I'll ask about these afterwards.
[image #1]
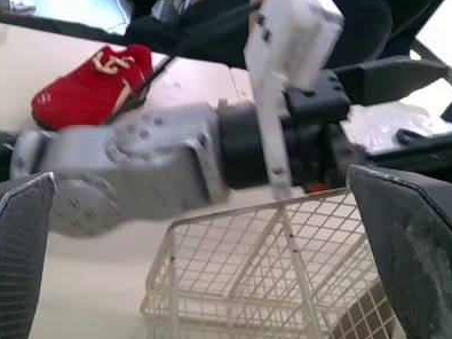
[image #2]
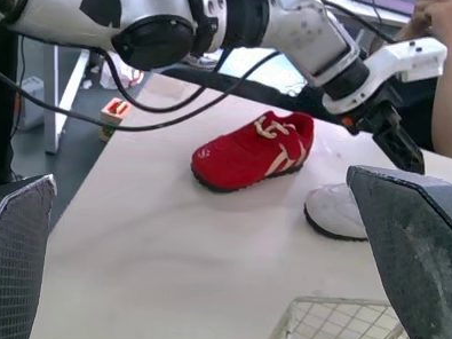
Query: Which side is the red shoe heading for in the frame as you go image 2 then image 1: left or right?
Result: left
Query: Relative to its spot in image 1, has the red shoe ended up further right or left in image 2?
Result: right
